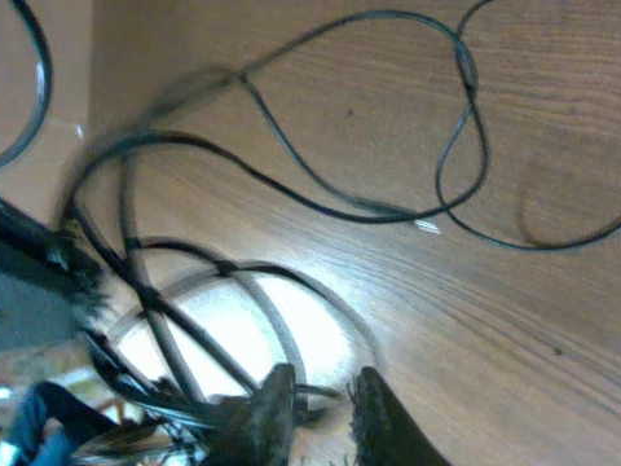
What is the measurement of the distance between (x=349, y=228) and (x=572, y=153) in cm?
19.3

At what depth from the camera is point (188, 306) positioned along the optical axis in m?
0.61

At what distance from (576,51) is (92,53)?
0.78 metres

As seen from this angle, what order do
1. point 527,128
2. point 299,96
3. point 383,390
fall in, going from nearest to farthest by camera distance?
point 383,390 < point 527,128 < point 299,96

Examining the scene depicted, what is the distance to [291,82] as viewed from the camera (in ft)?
1.42

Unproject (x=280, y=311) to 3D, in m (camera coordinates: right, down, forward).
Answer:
(-0.033, 0.088, 0.473)

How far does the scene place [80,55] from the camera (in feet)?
2.49

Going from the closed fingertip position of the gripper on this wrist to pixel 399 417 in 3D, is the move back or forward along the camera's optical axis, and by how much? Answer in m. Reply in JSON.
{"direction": "back", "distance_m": 0.027}

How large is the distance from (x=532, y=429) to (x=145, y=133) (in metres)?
0.62

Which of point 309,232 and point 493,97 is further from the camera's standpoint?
point 309,232

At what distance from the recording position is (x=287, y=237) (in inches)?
17.93

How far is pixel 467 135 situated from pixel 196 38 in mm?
393

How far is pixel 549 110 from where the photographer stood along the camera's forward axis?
0.892 ft

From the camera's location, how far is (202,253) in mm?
570

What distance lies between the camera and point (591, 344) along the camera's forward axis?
0.27 metres

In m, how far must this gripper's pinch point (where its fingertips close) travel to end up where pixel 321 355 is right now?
0.35

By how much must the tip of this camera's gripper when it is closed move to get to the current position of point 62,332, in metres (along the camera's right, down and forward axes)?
(-0.056, -0.014, -0.005)

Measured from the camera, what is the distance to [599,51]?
250 millimetres

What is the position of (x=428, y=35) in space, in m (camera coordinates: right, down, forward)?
(0.094, -0.156, 0.326)

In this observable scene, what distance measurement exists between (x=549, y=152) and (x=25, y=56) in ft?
2.62

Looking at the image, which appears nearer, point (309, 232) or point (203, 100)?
point (309, 232)

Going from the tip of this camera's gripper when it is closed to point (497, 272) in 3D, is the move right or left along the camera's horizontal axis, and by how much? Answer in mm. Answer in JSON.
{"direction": "right", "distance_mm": 134}

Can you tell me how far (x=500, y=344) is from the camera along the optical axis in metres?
0.31

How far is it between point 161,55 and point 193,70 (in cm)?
9.0

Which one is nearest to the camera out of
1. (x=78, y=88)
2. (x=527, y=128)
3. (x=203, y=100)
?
(x=527, y=128)

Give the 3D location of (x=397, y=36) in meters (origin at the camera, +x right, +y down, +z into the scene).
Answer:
(0.073, -0.163, 0.345)

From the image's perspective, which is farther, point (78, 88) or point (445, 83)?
point (78, 88)
